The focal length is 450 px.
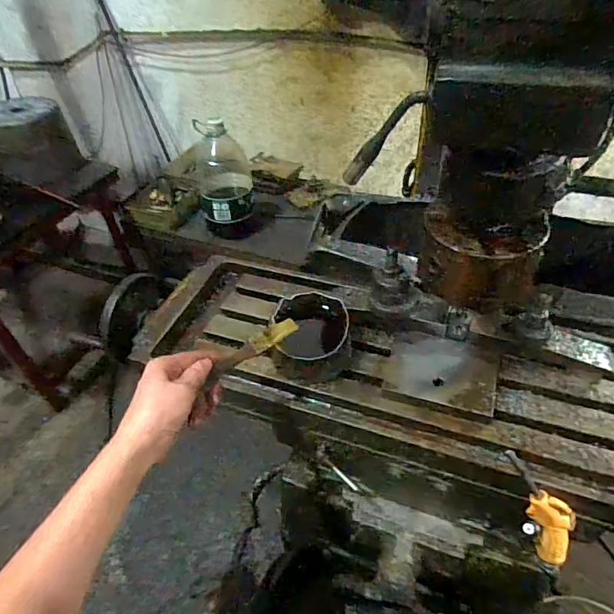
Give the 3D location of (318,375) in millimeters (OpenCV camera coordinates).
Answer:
(14, 87, 571)

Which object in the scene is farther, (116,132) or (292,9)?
(116,132)

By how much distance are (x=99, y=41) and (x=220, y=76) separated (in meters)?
0.532

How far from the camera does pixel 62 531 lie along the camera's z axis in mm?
335

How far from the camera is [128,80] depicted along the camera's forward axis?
1.968m

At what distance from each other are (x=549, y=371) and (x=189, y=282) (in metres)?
0.545

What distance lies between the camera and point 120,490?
1.212ft

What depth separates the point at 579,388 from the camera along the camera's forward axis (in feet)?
1.828

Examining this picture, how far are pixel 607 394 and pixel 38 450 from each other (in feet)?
5.143

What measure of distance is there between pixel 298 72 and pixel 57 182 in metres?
0.932

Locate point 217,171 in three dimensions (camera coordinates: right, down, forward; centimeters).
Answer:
(-29.6, -44.8, 150.2)

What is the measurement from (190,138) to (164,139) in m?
0.118

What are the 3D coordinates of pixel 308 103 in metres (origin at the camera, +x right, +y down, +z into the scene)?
(0.008, -0.778, 1.731)

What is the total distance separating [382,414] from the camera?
0.552m

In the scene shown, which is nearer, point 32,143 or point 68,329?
point 32,143

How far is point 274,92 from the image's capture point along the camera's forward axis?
1.782 metres

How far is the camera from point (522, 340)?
572mm

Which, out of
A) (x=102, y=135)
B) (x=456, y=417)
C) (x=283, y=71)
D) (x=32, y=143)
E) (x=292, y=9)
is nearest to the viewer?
(x=456, y=417)

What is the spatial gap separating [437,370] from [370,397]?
0.292 feet

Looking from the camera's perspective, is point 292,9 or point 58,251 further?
point 58,251

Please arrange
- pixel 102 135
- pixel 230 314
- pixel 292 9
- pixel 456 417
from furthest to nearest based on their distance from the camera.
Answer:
pixel 102 135 > pixel 292 9 > pixel 230 314 > pixel 456 417

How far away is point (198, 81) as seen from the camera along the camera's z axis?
1916mm

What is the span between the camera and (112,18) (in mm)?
1827
